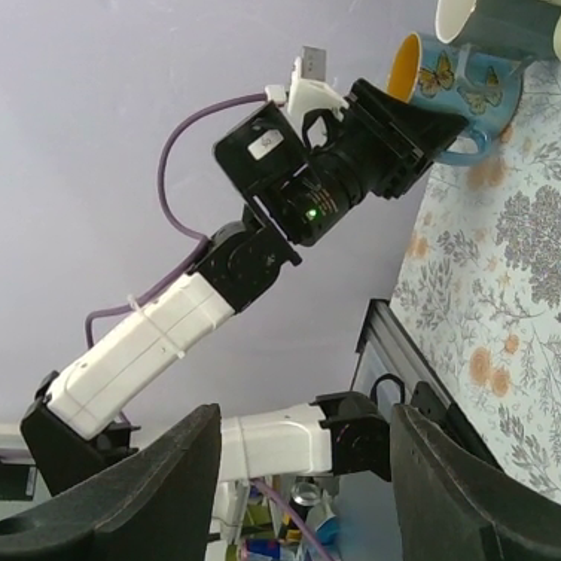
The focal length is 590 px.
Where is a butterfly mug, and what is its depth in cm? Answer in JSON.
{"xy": [436, 76], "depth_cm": 54.9}
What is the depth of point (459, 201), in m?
0.683
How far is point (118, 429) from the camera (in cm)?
55.9
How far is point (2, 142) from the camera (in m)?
0.699
